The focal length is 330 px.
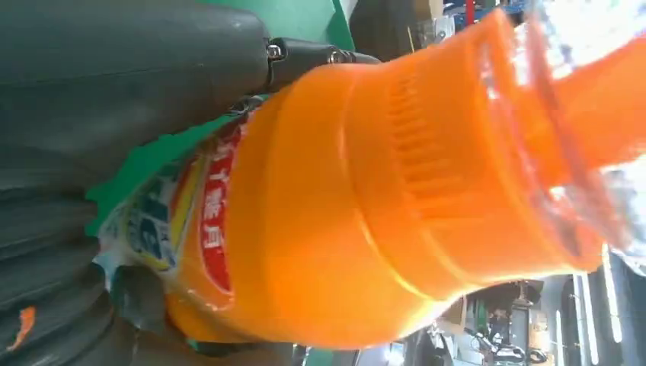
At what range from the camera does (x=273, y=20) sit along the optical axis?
50.5 cm

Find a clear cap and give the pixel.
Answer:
(542,141)

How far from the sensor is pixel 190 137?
356mm
